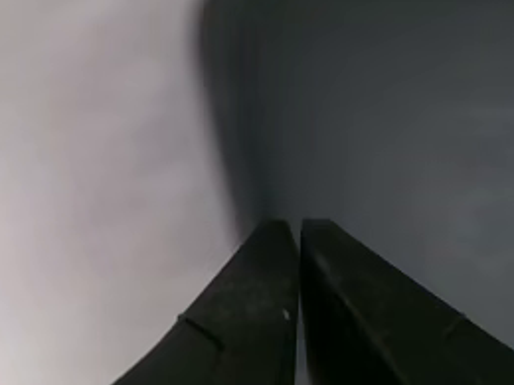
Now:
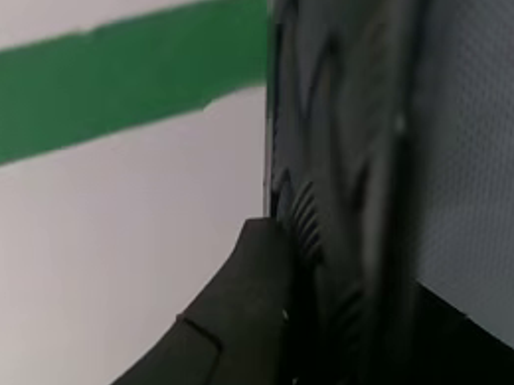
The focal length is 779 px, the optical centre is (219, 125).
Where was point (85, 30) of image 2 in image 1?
out of view
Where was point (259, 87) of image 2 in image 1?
out of view
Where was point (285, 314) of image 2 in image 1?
on the gripper
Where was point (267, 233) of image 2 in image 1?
on the gripper
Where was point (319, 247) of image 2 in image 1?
on the gripper
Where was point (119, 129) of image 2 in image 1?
out of view
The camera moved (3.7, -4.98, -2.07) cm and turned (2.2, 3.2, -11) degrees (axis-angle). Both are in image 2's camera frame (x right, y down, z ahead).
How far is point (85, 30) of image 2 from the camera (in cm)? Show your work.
Match in image 1: out of view, so can't triangulate
Depth ≈ 17.9 cm
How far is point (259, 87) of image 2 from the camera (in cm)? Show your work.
Match in image 1: out of view, so can't triangulate
Depth ≈ 19.1 cm
